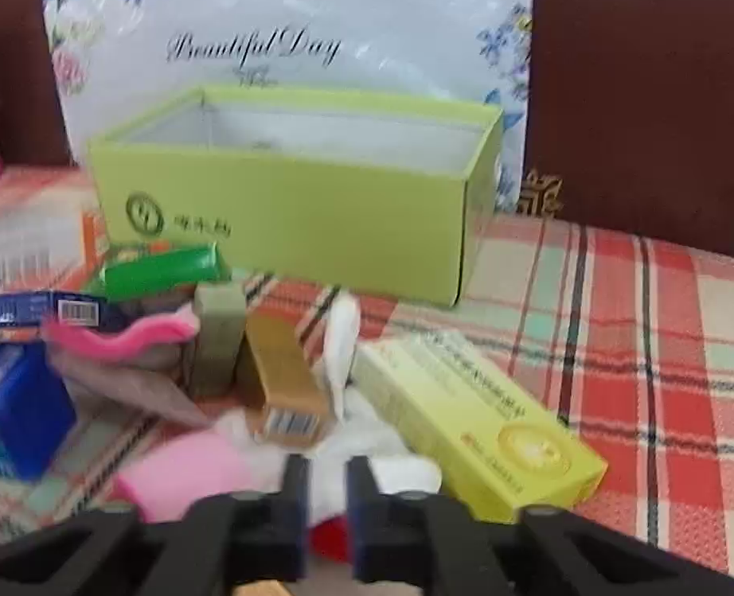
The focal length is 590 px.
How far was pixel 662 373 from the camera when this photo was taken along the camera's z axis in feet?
1.04

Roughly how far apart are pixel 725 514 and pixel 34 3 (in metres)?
0.74

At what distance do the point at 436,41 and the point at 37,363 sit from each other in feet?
1.21

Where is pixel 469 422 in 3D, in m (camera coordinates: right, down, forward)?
(0.045, 0.054, 0.253)

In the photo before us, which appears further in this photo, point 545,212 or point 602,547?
point 545,212

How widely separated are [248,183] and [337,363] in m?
0.14

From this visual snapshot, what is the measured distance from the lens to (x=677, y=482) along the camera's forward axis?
255mm

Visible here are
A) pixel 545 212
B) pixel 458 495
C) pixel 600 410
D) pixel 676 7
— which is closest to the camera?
pixel 458 495

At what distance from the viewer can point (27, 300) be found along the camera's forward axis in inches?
9.72

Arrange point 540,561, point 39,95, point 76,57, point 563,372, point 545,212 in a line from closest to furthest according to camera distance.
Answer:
1. point 540,561
2. point 563,372
3. point 545,212
4. point 76,57
5. point 39,95

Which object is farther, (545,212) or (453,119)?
(545,212)

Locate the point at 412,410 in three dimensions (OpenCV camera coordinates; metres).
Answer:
(0.021, 0.049, 0.258)

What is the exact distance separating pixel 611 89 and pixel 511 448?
0.31 metres

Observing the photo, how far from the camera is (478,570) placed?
7.2 centimetres

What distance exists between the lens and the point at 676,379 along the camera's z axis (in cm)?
31.4

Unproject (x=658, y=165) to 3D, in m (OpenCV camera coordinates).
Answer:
(0.238, -0.109, 0.432)

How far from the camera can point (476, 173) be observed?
34.1 cm

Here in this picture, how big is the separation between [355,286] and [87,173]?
386 millimetres

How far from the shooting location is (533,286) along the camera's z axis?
0.39m

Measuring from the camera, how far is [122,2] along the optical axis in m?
0.49

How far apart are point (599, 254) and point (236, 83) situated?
344 millimetres

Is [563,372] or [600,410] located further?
[563,372]

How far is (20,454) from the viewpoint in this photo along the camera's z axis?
0.24 meters
